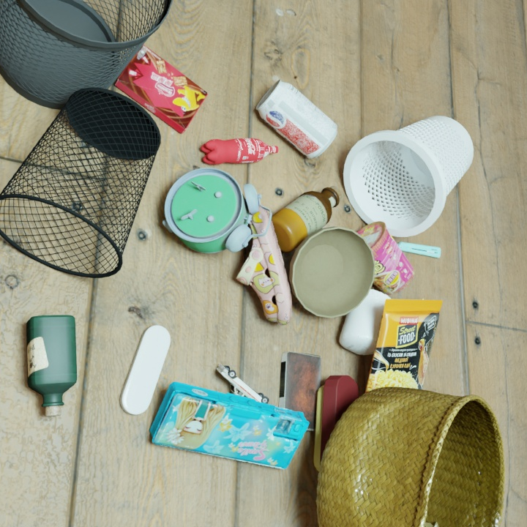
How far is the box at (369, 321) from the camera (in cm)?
117.6
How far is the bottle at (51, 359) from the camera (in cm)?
90.2
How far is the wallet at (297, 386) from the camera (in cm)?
110.0
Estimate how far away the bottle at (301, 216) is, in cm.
115.9
